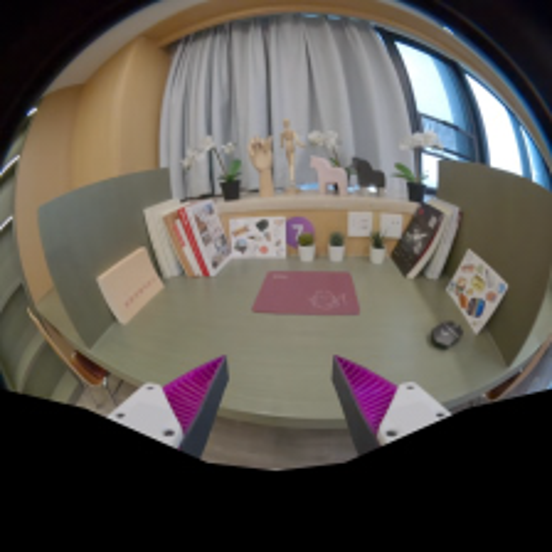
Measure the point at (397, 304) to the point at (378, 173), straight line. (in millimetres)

It comes to 507mm.

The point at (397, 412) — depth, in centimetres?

7cm or so.

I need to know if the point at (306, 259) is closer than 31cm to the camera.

No.

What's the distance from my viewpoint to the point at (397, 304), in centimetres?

The point at (397, 304) sits about 49cm away.

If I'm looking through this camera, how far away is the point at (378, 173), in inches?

That's 27in.

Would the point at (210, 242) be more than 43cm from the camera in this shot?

Yes.

